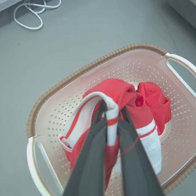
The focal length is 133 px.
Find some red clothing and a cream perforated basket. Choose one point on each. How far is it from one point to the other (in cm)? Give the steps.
Red clothing: pixel (155, 102), depth: about 27.3 cm
Cream perforated basket: pixel (187, 128), depth: about 27.0 cm
Gap across the image: about 8.3 cm
Depth gap = 27.3 - 27.0 = 0.3 cm
Straight-line distance = sqrt(gap across the image^2 + depth gap^2) = sqrt(8.3^2 + 0.3^2) = 8.3 cm
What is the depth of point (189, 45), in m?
0.437
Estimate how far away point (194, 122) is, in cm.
25.3
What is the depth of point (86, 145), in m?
0.065
